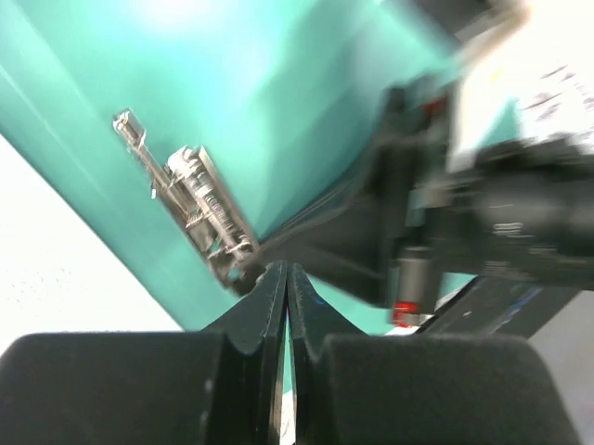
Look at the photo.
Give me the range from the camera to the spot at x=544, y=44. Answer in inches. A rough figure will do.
Roughly 9 in

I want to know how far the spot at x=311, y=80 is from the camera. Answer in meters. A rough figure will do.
Roughly 0.20 m

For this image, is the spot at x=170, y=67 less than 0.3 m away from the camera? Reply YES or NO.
YES

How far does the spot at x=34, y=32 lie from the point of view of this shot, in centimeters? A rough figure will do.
Roughly 16 cm

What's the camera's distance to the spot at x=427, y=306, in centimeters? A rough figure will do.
Roughly 16 cm

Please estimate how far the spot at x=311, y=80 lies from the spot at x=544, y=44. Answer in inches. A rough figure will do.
Roughly 7 in

